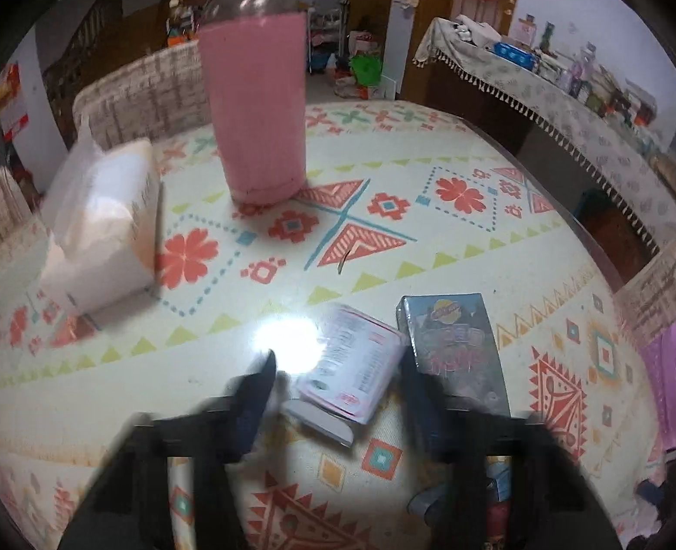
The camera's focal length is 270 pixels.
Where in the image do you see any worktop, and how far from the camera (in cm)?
column 427, row 254, 18.8 centimeters
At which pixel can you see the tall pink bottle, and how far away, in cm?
column 258, row 115, 14.2 centimeters
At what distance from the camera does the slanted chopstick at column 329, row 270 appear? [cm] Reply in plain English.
The camera can't see the slanted chopstick from here.
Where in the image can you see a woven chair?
column 145, row 102
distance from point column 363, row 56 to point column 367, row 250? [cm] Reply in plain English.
The distance is about 291.1 centimeters.
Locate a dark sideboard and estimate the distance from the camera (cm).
column 550, row 159, 107.6 centimeters
